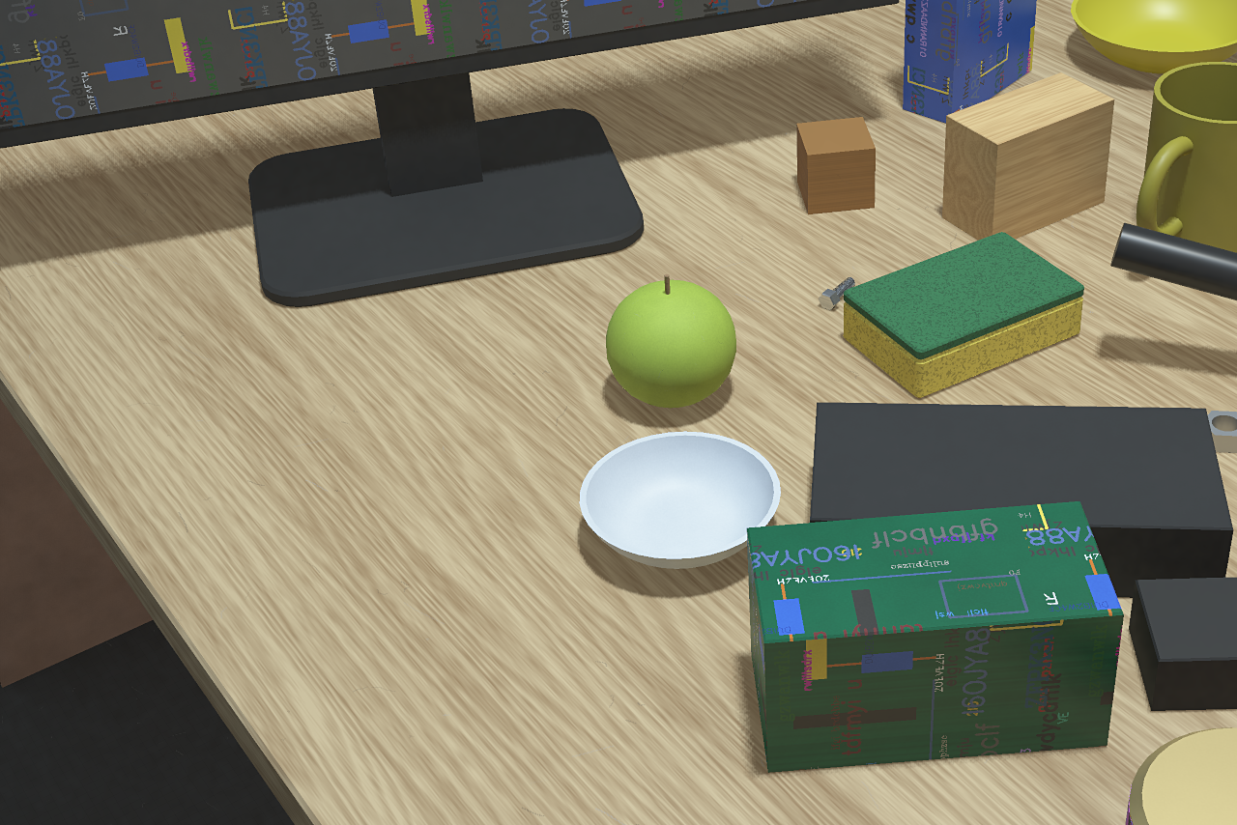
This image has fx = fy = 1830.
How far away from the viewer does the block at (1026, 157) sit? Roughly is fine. approx. 39 inches
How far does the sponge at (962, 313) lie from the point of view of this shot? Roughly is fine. approx. 36 inches
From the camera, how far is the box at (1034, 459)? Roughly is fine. approx. 31 inches
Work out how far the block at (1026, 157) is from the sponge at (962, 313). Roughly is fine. approx. 5 inches
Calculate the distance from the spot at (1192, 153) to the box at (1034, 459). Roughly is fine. approx. 10 inches
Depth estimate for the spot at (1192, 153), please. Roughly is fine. approx. 37 inches
